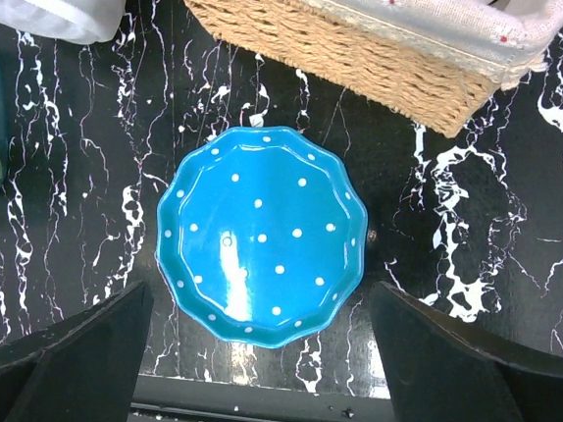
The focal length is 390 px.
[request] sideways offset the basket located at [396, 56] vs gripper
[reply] right 8.3 centimeters
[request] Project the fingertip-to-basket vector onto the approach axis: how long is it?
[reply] about 14.9 centimeters
